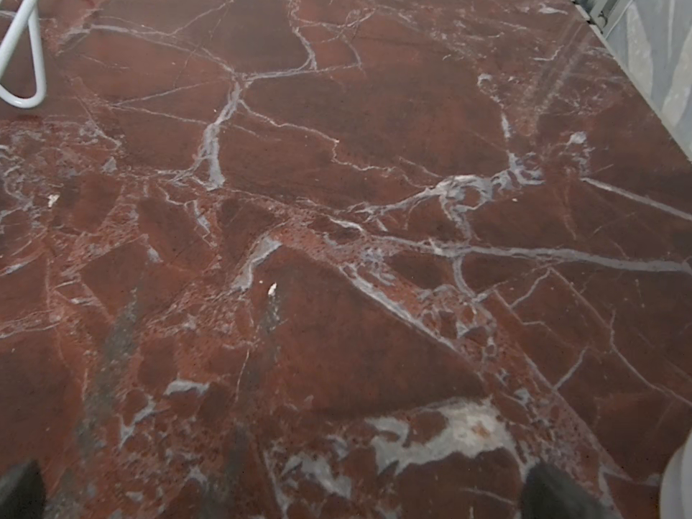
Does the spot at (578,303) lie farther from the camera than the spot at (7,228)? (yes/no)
Yes.
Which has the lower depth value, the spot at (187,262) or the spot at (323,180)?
spot at (187,262)
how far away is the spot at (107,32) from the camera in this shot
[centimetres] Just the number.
26.0
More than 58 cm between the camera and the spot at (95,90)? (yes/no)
No.
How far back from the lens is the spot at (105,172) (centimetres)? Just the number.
20.8
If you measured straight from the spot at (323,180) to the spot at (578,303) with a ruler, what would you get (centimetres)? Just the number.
12.4
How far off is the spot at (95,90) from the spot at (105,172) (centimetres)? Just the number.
5.5
